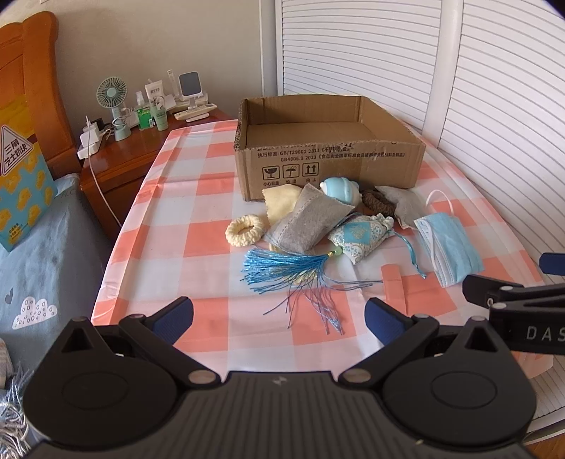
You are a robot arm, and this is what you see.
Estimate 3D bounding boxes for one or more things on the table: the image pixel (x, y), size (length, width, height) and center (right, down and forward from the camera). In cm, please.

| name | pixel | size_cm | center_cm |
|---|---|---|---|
| blue patterned sachet | [361, 234] | [7.2, 4.2, 2.3] | [9.0, 0.5, 27.9] |

